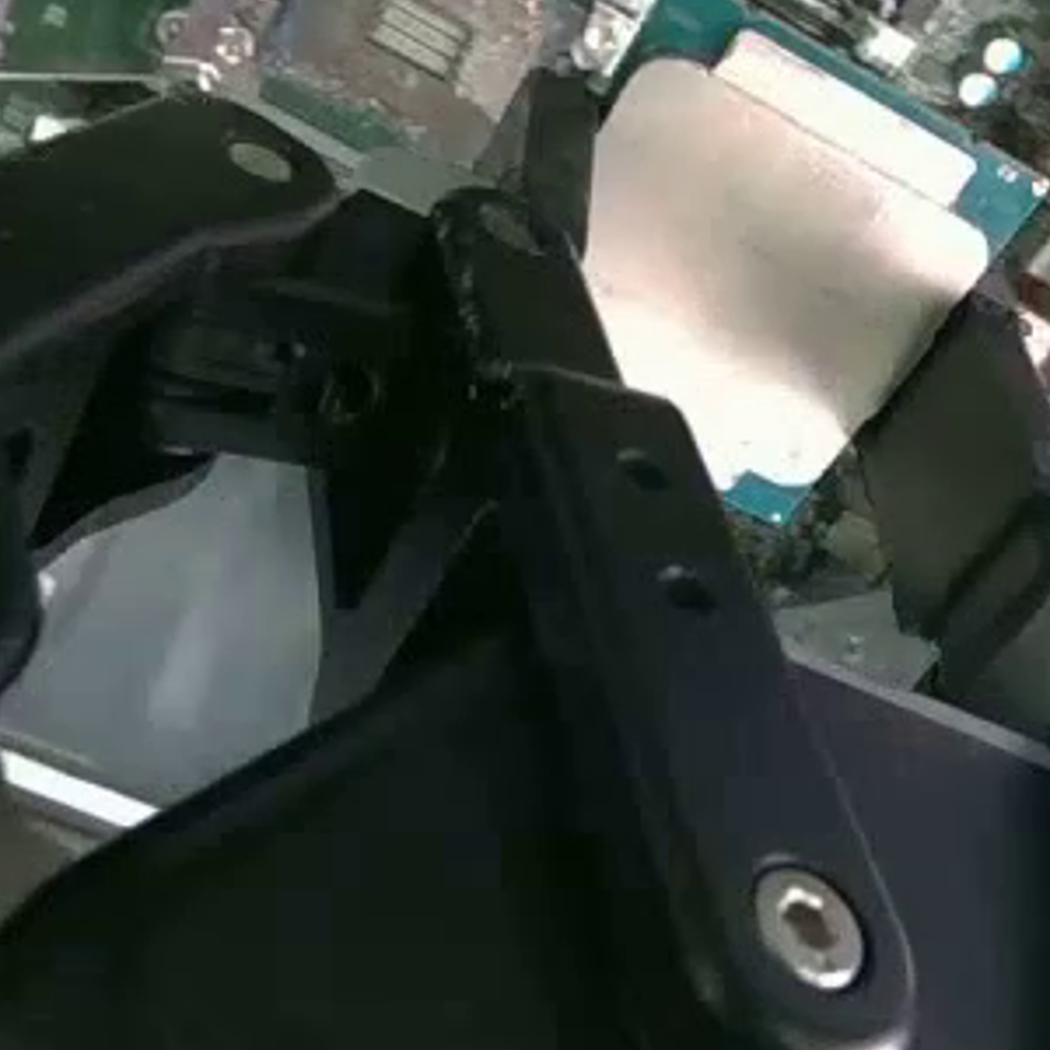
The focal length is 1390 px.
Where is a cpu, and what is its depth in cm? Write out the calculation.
Pixel: (782, 285)
Endpoints: (607, 114), (911, 362)
Size in pixels = sqrt((911 - 607)^2 + (362 - 114)^2) = 392 px
Physical size ≈ 4.3 cm
Depth = focal length * physical size / size in pixels = 1390 * 4.3 / 392 = 15.2 cm
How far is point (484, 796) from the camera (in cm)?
7.0
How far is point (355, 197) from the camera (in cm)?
11.6
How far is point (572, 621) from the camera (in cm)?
7.5
